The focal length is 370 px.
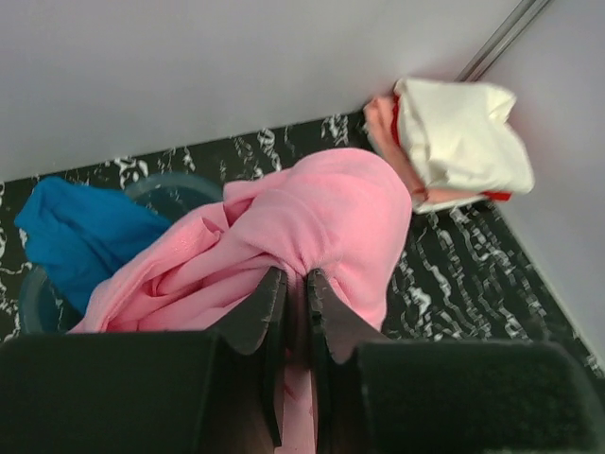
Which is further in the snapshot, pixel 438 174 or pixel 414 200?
pixel 414 200

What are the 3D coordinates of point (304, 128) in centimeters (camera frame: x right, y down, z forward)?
(0.2, -17.7, 63.9)

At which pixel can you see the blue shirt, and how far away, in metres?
[86,237], 0.381 metres

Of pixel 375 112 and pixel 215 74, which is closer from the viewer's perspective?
pixel 215 74

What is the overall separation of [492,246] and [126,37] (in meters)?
0.629

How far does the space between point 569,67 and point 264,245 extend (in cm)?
68.6

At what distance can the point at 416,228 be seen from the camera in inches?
24.41

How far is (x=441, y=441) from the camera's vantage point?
0.097ft

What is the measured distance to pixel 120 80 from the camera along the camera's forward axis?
1.325 ft

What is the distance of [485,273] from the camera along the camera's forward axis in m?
0.624

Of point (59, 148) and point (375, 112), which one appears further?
point (375, 112)

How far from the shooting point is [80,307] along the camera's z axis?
40.2 centimetres

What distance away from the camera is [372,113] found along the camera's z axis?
649 millimetres

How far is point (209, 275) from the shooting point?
0.146m

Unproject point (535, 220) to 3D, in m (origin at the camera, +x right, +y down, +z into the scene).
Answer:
(0.444, -0.018, 0.699)

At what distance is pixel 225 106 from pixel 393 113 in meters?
0.293

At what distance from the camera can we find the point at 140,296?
0.482ft

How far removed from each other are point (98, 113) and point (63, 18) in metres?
0.127
